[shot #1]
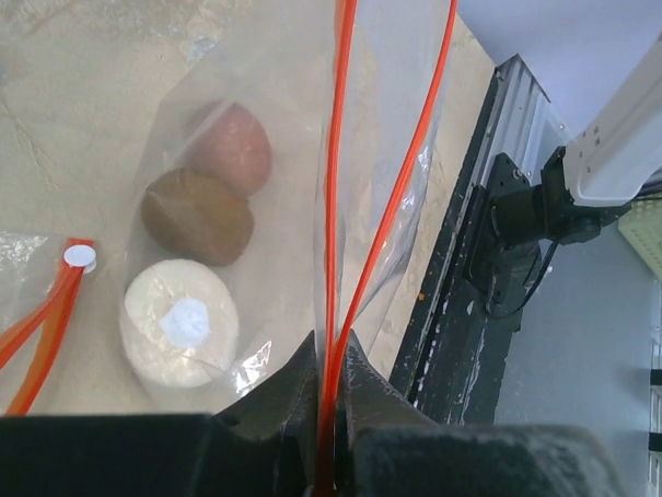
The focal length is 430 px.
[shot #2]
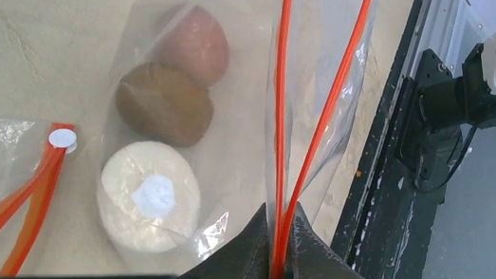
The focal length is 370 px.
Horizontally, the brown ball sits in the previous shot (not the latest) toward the left.
